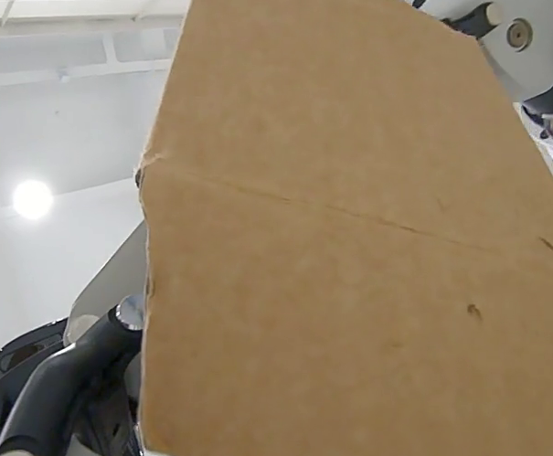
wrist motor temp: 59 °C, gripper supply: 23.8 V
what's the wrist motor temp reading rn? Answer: 59 °C
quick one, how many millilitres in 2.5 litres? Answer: 2500 mL
From the camera's viewpoint, is point (217, 228) closer in than point (89, 38)? (Y/N) Answer: Y
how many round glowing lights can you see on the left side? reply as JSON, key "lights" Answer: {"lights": 1}
How far from the camera would you say the carton @ (350, 301) is? Use feet. Use a full sentence. Answer: The depth at the carton @ (350, 301) is 0.2 ft.
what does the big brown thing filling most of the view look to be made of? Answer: It looks like it's made of corrugated cardboard.
Work out how much farther point (48, 79) lies from the camera than point (307, 170) does. Use feet. Use a full sentence. Answer: Seen from the camera, point (48, 79) lies further off than point (307, 170) by about 8.6 ft.
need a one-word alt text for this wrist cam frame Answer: Cardboard
